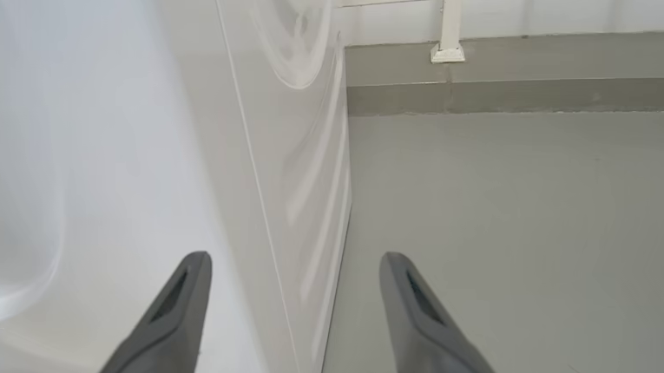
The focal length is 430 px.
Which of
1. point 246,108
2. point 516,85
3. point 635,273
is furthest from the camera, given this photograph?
point 516,85

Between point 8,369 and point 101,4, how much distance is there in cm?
38.1

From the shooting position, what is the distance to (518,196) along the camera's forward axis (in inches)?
27.36

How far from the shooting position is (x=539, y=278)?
0.573 meters

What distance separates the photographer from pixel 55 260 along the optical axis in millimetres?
229

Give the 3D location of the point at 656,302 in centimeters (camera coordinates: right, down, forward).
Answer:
(38.2, 13.7, 53.3)

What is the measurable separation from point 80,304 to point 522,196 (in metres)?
0.635

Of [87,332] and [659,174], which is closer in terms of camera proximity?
[87,332]

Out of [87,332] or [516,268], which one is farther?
[516,268]

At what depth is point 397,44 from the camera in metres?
1.031

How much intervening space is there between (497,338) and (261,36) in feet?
1.448

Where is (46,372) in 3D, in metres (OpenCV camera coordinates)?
(-0.243, 0.160, 0.330)

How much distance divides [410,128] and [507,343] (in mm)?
476

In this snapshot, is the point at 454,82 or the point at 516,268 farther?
the point at 454,82

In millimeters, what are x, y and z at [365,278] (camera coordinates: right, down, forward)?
(45, 125, 587)

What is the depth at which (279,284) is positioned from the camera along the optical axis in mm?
285

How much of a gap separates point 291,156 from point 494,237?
42.8cm

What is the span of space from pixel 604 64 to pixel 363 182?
545mm

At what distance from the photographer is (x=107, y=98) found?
0.506 feet

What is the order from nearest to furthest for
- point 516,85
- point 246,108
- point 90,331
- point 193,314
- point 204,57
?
point 193,314
point 204,57
point 246,108
point 90,331
point 516,85

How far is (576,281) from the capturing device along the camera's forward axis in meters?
0.566

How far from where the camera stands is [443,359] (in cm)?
7.2

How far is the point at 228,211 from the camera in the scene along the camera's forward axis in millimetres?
200
